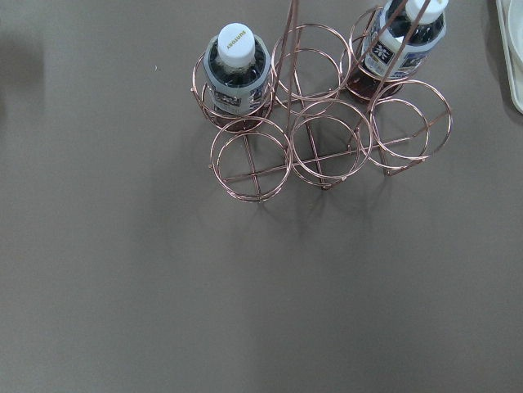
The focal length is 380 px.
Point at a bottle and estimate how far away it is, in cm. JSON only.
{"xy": [237, 60], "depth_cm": 31.0}
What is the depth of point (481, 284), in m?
0.493
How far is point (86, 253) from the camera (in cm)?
49.6
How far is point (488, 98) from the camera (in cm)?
51.8
